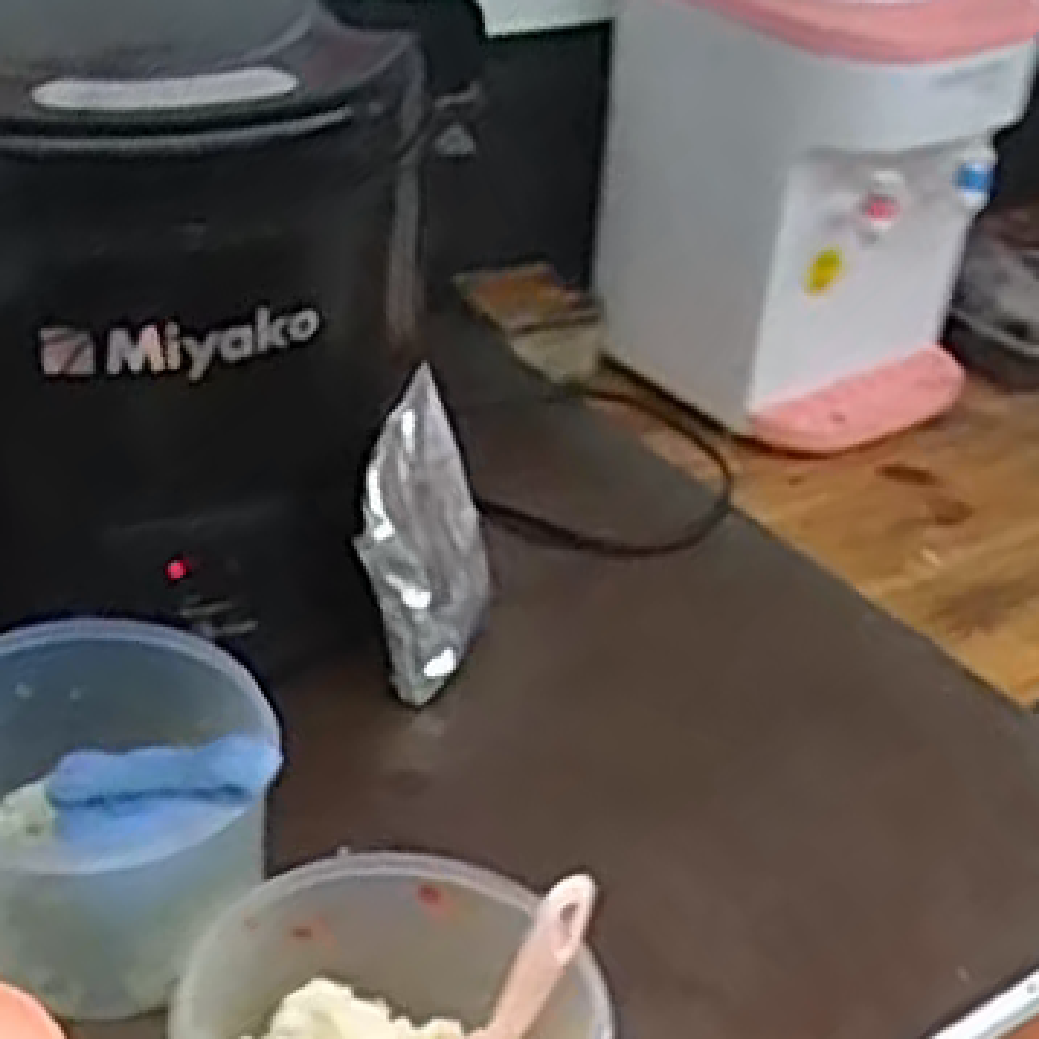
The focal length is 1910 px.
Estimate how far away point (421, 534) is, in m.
1.120
